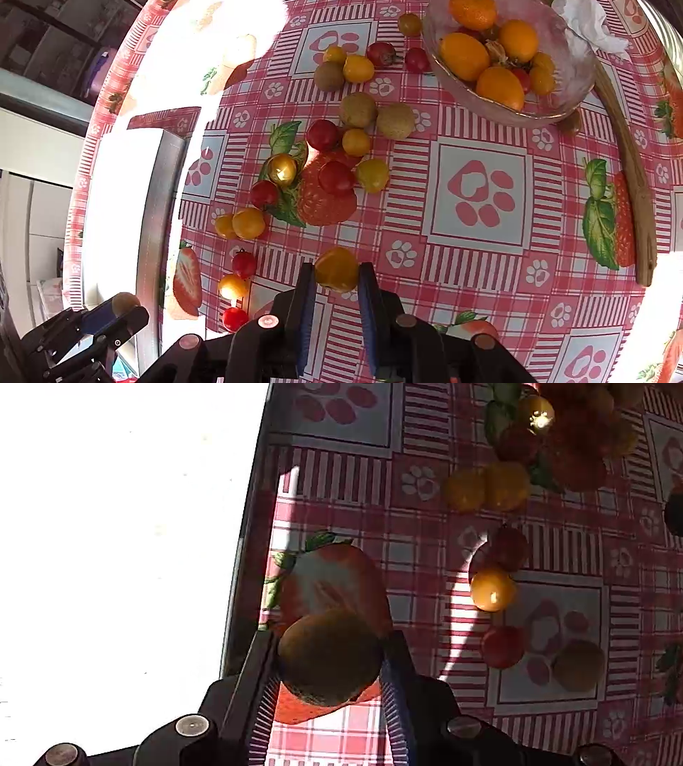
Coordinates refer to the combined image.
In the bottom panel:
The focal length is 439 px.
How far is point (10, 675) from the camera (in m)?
0.167
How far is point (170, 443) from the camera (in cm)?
20.3
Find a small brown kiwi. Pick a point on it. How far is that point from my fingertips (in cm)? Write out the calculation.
Where the fingertips would meet: pixel (329, 645), depth ~ 13.1 cm
Small brown kiwi: pixel (330, 654), depth ~ 11.0 cm
Ahead = object depth - fingertip depth = 11.0 - 13.1 = -2.1 cm
Right of the fingertips ~ 0.0 cm
Down from the fingertips ~ -0.3 cm
Distance = sqrt(ahead**2 + right**2 + down**2) = sqrt((-2.1)**2 + 0.0**2 + (-0.3)**2) = 2.1 cm
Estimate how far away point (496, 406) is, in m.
0.229
